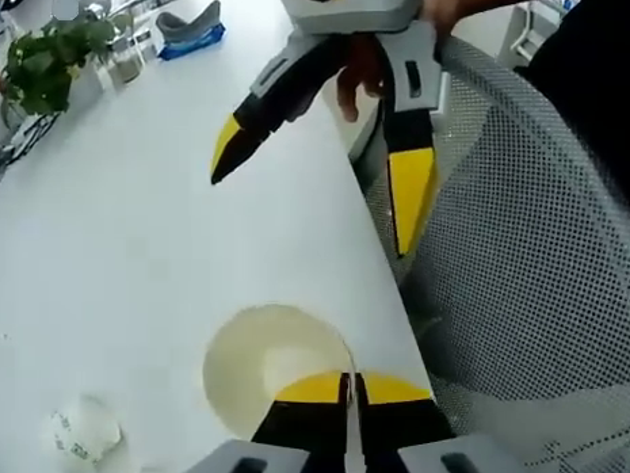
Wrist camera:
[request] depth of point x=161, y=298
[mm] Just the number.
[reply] 255
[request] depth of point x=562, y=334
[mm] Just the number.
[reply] 147
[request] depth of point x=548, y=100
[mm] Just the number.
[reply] 137
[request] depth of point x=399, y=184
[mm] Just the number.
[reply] 135
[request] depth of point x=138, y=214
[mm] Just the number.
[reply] 311
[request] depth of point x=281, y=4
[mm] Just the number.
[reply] 722
